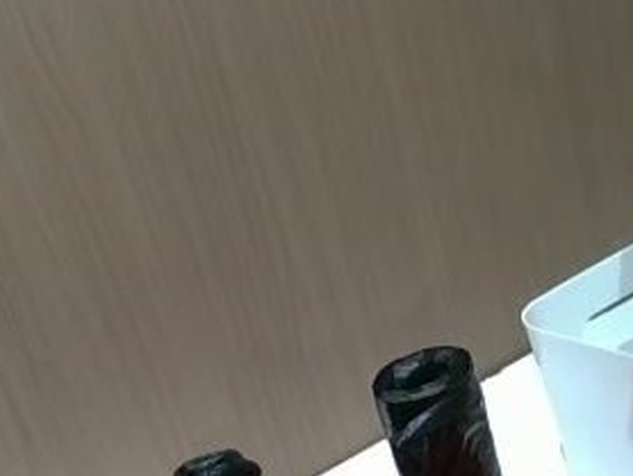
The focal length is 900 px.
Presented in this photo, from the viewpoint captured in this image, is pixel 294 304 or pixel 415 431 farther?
pixel 294 304

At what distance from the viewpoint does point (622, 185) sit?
2.522ft

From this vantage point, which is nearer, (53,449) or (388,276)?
(53,449)

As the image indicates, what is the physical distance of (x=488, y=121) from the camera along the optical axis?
688mm

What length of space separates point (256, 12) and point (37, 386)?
271 millimetres

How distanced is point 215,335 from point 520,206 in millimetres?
272

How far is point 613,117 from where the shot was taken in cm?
75.2

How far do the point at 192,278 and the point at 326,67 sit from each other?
6.62 inches

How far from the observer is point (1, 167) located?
1.672ft

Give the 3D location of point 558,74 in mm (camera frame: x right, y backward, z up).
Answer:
(187, -717, 126)

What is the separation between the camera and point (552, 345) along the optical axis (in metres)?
0.509

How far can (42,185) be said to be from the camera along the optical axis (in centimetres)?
52.2

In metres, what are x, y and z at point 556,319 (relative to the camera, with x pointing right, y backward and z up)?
(0.146, -0.554, -0.051)

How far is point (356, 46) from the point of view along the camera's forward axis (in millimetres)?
621

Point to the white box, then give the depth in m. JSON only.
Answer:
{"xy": [602, 370], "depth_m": 0.482}

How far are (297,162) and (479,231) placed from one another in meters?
0.169

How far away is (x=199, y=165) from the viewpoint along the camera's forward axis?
0.572 metres
